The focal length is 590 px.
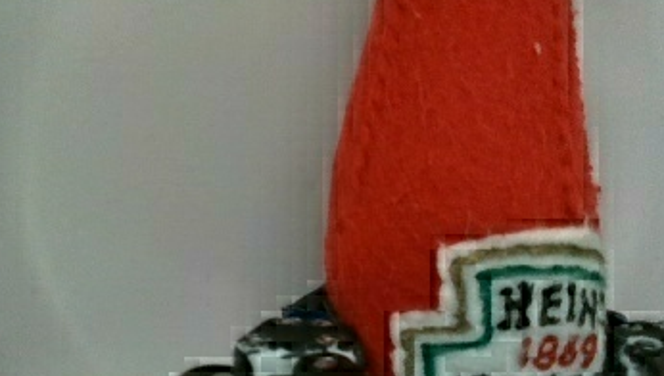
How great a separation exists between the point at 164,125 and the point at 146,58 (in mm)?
19

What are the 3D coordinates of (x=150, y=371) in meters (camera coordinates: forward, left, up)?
(0.173, 0.053, -0.054)

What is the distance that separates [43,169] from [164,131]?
0.036 m

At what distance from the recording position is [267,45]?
0.172 meters

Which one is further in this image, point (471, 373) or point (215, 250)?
point (215, 250)

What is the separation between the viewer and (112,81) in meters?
0.169

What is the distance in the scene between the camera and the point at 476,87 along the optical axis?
0.431 feet

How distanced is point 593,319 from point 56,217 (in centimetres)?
14.2

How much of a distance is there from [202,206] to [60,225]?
0.041 metres

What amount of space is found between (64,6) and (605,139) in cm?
16.1

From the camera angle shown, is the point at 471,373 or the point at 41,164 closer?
the point at 471,373

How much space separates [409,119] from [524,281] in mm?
42

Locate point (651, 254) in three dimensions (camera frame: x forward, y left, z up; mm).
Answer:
(182, -97, -20)

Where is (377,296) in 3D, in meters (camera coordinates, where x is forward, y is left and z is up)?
(0.124, -0.009, -0.023)

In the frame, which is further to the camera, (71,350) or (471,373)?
(71,350)

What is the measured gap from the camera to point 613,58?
0.588ft

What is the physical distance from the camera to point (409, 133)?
0.427ft

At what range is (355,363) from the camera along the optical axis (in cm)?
11.2

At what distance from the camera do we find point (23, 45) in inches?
6.52

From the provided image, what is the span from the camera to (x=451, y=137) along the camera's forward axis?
0.424 feet

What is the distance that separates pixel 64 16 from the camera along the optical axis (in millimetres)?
167
